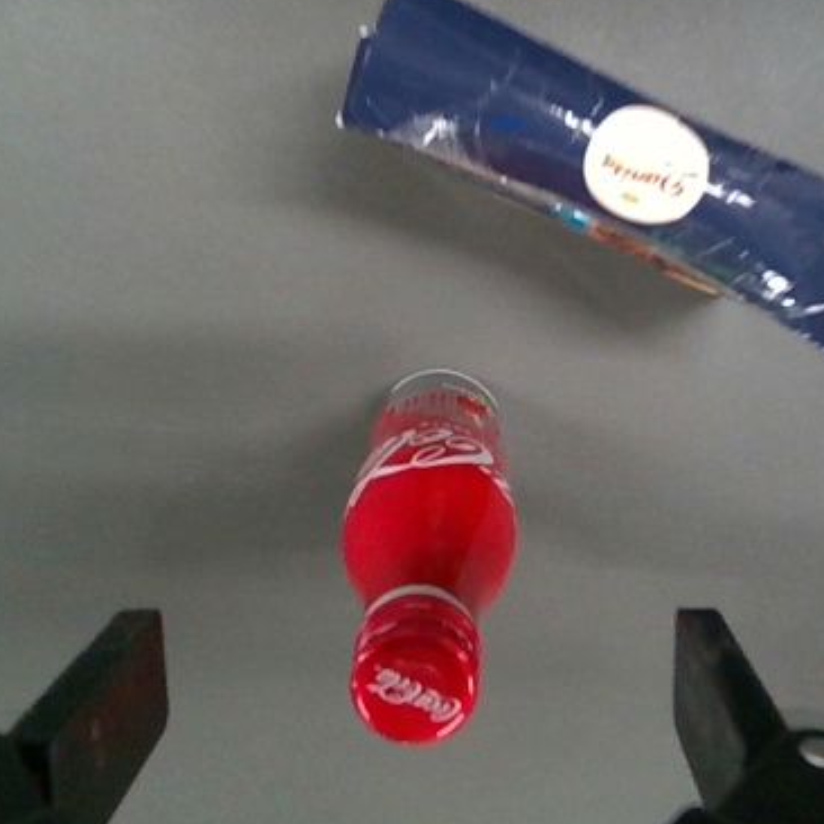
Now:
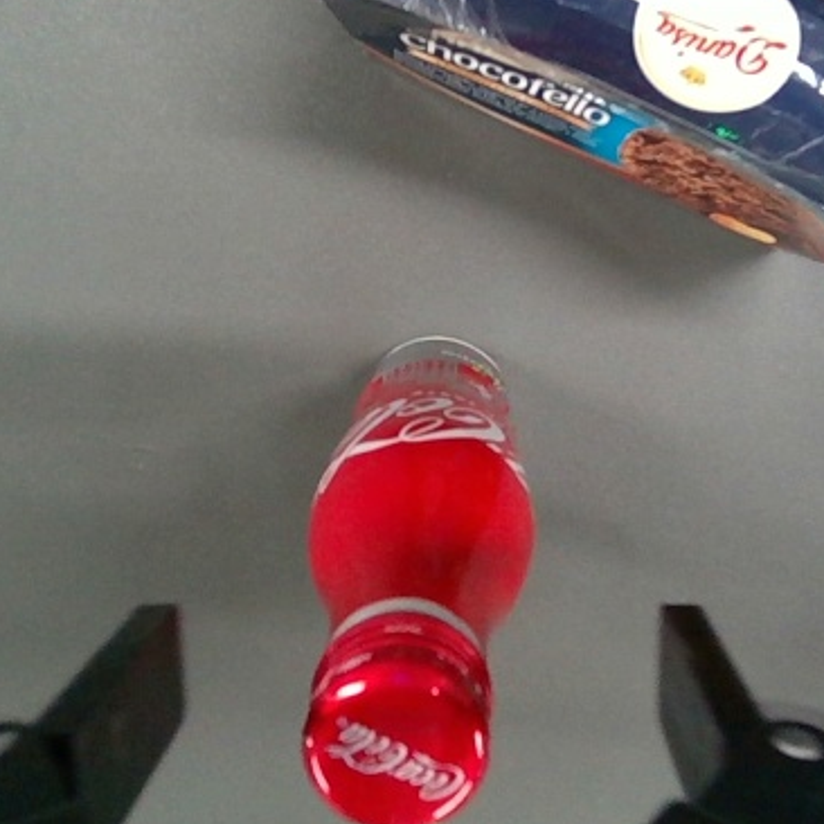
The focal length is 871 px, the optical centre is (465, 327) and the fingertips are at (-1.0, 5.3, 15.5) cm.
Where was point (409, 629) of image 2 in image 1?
[422, 606]
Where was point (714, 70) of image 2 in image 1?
[645, 193]
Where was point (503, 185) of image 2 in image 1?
[495, 244]
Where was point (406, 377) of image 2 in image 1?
[414, 408]
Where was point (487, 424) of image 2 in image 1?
[479, 449]
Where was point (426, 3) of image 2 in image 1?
[430, 145]
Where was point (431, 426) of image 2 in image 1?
[435, 454]
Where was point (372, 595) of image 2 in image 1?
[394, 583]
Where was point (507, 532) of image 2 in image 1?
[494, 535]
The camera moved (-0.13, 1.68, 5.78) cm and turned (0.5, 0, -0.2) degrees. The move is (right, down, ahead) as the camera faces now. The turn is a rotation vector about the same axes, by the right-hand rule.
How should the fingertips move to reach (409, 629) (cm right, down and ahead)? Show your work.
Match in image 1: (422, 606)
Lens distortion: small
Corrected for the turn = (422, 606) rotated by (-0.5, 0, 0.2) degrees = (421, 614)
Parallax in y = 614 - 629 = -15 px
Pixels from centre = 614 - 327 = 287 px
Depth = (focal length · move down - pixels from centre · move ahead) / parallax = (871 · 1.68 - 287 · 5.78) / (-15) = (1463.28 - 1658.86) / (-15) = -195.58 / (-15) = 13.0 cm
Right of the camera = (x - centre x) · depth / focal length = (409 - 465) · 13.0 / 871 = -0.8 cm
Down from the camera = (y - centre y) · depth / focal length = (629 - 327) · 13.0 / 871 = 4.5 cm
Offset = (right, down, depth) - fingertips = (-0.8, 4.5, 13.0) - (-1.0, 5.3, 15.5) = (0.2, -0.8, -2.5) cm
Between the fingers? yes
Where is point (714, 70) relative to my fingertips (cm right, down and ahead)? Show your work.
Match in image 1: (645, 193)
Lens distortion: small
Corrected for the turn = (645, 193) rotated by (-0.5, 0, 0.2) degrees = (645, 201)
Parallax in y = 201 - 70 = 131 px
Pixels from centre = 201 - 327 = -126 px
Depth = (focal length · move down - pixels from centre · move ahead) / parallax = (871 · 1.68 - (-126) · 5.78) / 131 = (1463.28 - (-728.28)) / 131 = 2191.56 / 131 = 16.7 cm
Right of the camera = (x - centre x) · depth / focal length = (714 - 465) · 16.7 / 871 = 4.8 cm
Down from the camera = (y - centre y) · depth / focal length = (70 - 327) · 16.7 / 871 = -4.9 cm
Offset = (right, down, depth) - fingertips = (4.8, -4.9, 16.7) - (-1.0, 5.3, 15.5) = (5.8, -10.2, 1.2) cm
Between the fingers? no
